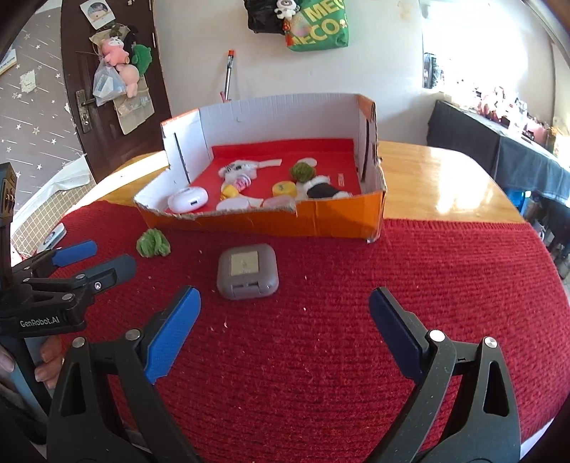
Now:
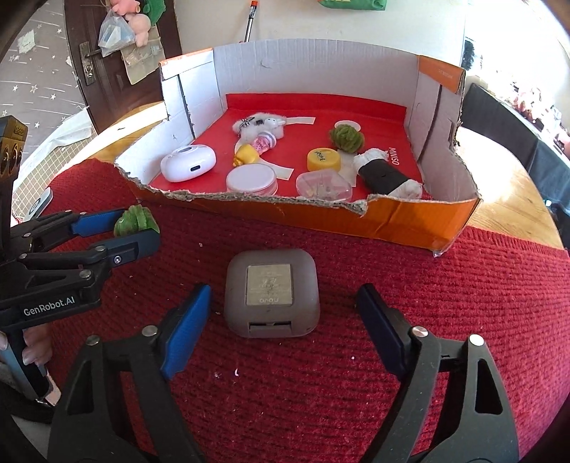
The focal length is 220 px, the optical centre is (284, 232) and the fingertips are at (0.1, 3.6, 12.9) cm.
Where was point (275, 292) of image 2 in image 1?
[248, 266]
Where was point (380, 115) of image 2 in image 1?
[333, 150]
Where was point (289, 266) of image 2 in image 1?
[256, 252]
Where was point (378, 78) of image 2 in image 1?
[328, 119]
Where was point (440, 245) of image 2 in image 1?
[368, 232]
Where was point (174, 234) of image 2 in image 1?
[180, 247]
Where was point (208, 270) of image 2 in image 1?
[206, 266]
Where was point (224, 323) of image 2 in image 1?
[217, 295]
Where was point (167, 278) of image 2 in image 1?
[178, 274]
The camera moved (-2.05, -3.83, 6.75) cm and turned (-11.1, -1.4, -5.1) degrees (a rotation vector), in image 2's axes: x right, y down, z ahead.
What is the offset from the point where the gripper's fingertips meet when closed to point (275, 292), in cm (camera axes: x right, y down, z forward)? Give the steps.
In image 1: (248, 266)
Lens distortion: small
Without the rotation = (248, 266) rotated by (11.1, 1.4, 5.1) degrees = (253, 220)
Parallax in y = 220 - 292 = -72 px
Pixels from centre = 220 - 232 = -12 px
Depth = (focal length × move down - pixels from centre × move ahead) / parallax = (220 × (-3.83) - (-12) × 6.75) / (-72) = (-842.6 - (-81)) / (-72) = -761.6 / (-72) = 10.6 cm
Right of the camera = (x - centre x) × depth / focal length = (275 - 284) × 10.6 / 220 = -0.4 cm
Down from the camera = (y - centre y) × depth / focal length = (292 - 232) × 10.6 / 220 = 2.9 cm
Offset = (right, down, depth) - fingertips = (-0.4, 2.9, 10.6) - (0.1, 3.6, 12.9) = (-0.5, -0.7, -2.3) cm
Is that point where the fingertips would close? maybe
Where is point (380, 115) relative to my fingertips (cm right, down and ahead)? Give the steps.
In image 1: (333, 150)
Lens distortion: too large to triangulate
Estimated depth ≈ 23.2 cm
Right of the camera ≈ 12.3 cm
Down from the camera ≈ -14.9 cm
Offset = (right, down, depth) - fingertips = (12.3, -14.9, 23.2) - (0.1, 3.6, 12.9) = (12.2, -18.5, 10.3) cm
Is that point where the fingertips would close? no
